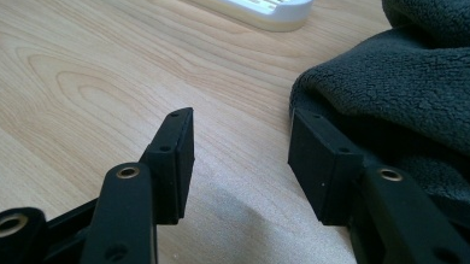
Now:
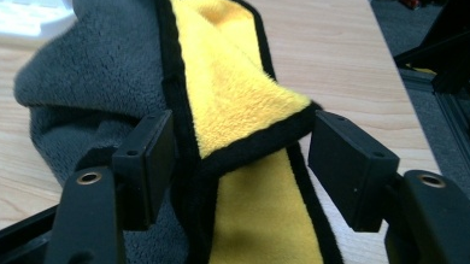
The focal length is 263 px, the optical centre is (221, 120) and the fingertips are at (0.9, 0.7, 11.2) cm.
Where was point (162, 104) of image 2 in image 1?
out of view
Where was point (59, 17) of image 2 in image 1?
[298, 2]
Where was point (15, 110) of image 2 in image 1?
[253, 92]
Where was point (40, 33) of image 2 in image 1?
[271, 13]
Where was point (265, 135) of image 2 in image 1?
out of view
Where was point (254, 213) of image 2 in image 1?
out of view
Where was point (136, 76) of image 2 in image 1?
out of view
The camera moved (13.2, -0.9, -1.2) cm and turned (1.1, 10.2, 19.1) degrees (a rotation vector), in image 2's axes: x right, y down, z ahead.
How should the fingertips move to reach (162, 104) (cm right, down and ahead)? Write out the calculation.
Match in image 1: out of view, so can't triangulate
Estimated depth: about 11.8 cm
Right of the camera = (x - centre x) * depth / focal length = (162 - 221) * 11.8 / 263 = -2.6 cm
Down from the camera = (y - centre y) * depth / focal length = (104 - 120) * 11.8 / 263 = -0.7 cm
Offset = (right, down, depth) - fingertips = (-2.6, -0.7, 11.8) - (0.9, 0.7, 11.2) = (-3.5, -1.4, 0.6) cm
Between the fingers? maybe
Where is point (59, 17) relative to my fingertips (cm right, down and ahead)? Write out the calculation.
Match in image 1: (298, 2)
Lens distortion: small
With the camera's turn undone = (298, 2) rotated by (-1.1, -10.2, -19.1) degrees = (209, 0)
Parallax in x = 209 - 59 = 150 px
Pixels from centre = 209 - 221 = -12 px
Depth = (focal length * move right - pixels from centre * move ahead) / parallax = (263 * 13.2 - (-12) * (-1.2)) / 150 = (3471.6 - 14.4) / 150 = 3457.2 / 150 = 23.0 cm
Right of the camera: about -14.3 cm
Down from the camera: about -9.1 cm
Offset = (right, down, depth) - fingertips = (-14.3, -9.1, 23.0) - (0.9, 0.7, 11.2) = (-15.2, -9.8, 11.8) cm
Between the fingers? no
